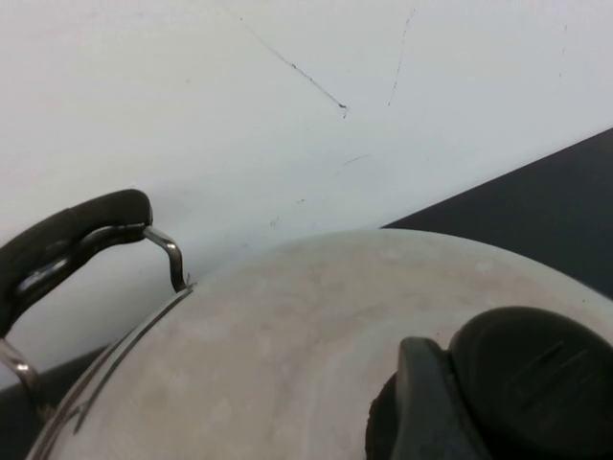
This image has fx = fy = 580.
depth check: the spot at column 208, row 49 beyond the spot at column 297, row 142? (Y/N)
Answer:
N.
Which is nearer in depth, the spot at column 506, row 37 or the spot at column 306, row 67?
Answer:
The spot at column 306, row 67.
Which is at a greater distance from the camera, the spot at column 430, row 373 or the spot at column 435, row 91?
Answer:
The spot at column 435, row 91.
